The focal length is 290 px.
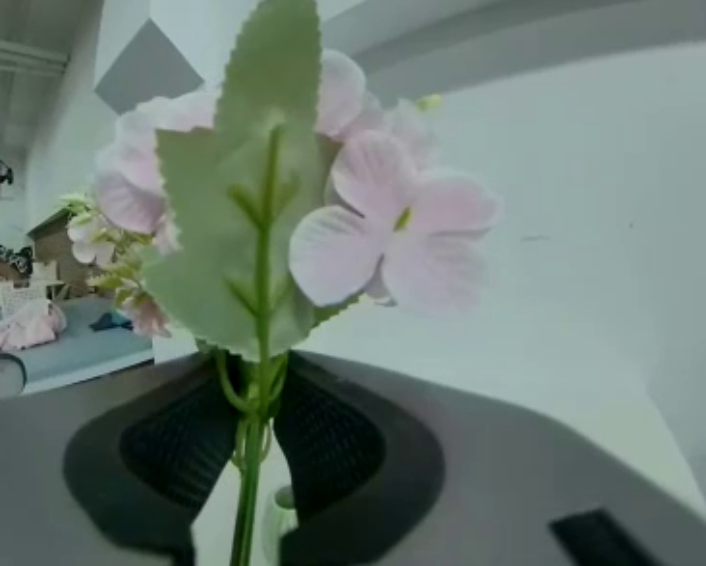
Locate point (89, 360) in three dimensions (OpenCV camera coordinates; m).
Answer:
(-0.741, 0.277, 0.645)

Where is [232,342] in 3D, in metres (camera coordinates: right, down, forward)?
(-0.033, 0.018, 0.080)

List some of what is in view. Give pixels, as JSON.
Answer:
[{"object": "thin green stems", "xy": [245, 493]}]

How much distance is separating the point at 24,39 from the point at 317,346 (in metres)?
2.981

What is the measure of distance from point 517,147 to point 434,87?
162 mm

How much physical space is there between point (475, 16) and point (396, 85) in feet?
0.586

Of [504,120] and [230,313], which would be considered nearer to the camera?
[230,313]

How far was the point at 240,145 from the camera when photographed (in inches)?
2.47

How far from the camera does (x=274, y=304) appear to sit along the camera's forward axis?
0.268 feet

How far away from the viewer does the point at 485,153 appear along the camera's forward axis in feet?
1.411

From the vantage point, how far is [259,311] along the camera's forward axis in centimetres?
8.0

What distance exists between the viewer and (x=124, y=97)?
0.511 meters

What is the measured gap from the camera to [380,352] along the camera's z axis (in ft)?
1.983

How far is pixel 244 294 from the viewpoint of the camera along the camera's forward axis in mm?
77

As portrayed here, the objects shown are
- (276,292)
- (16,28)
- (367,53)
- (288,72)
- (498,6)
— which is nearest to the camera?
(288,72)

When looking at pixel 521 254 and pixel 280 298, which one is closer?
pixel 280 298

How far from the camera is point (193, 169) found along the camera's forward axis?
0.197ft

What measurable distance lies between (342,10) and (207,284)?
1.775 ft
